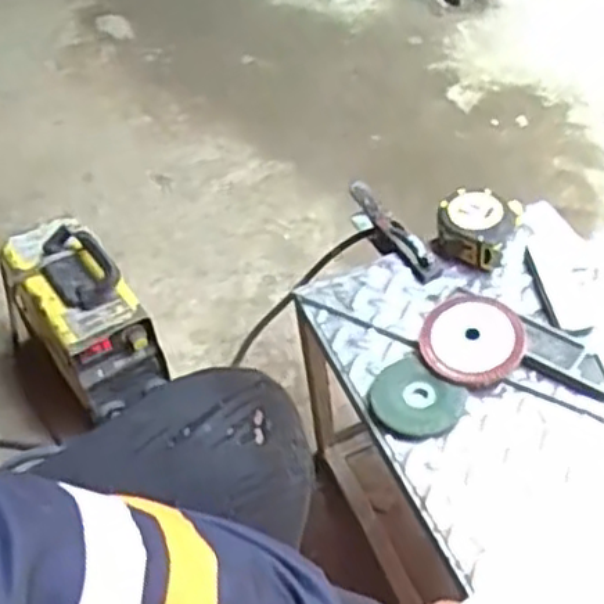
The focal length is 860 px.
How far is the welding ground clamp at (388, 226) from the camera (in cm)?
92.4
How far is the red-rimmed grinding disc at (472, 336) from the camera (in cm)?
79.7
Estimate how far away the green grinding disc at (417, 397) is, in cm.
76.8
